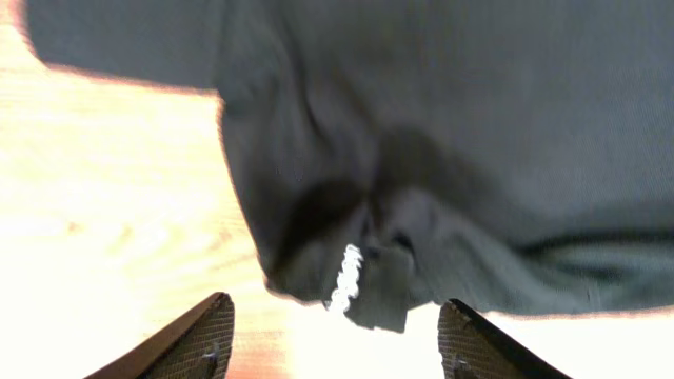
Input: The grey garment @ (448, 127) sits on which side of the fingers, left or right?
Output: right
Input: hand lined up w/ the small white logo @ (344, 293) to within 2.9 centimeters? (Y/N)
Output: N
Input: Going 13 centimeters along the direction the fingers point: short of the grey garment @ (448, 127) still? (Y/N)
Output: N
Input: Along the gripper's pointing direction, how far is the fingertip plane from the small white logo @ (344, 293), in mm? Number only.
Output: 75
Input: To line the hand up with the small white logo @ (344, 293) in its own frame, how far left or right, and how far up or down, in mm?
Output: 4 right, 63 down
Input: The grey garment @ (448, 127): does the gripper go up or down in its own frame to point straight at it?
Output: up
